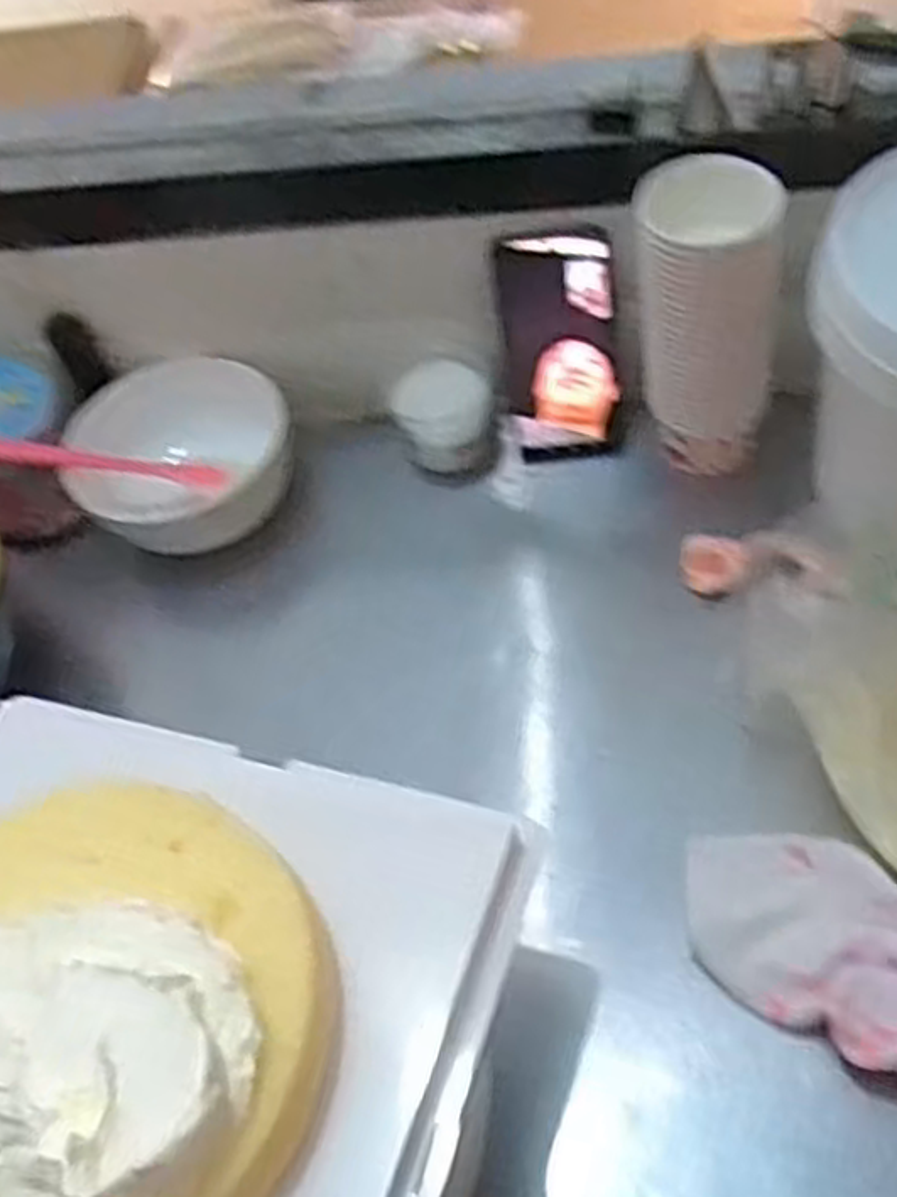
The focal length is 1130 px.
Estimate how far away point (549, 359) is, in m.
0.775
